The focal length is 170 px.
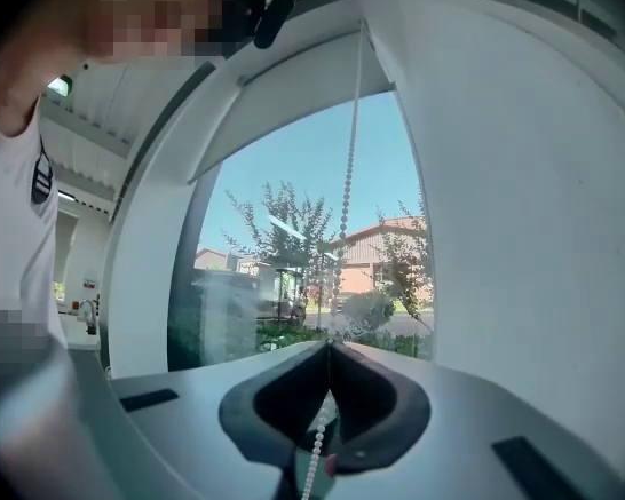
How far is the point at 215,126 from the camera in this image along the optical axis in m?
0.681

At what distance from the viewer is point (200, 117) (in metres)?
0.614

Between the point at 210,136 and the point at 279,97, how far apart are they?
0.400 meters

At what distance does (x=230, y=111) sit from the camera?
66.4 centimetres

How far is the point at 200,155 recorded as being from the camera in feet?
2.076

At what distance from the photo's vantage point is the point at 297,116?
1.260 ft

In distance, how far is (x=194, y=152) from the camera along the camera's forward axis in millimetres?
612

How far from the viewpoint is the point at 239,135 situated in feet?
1.639

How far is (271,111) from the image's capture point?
457 mm

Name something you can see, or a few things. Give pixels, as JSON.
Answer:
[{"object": "bead chain", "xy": [348, 190]}]

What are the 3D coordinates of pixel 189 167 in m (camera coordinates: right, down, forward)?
(-0.509, -0.335, 0.602)

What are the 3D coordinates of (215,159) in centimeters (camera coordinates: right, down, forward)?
(-34.1, -31.2, 53.1)
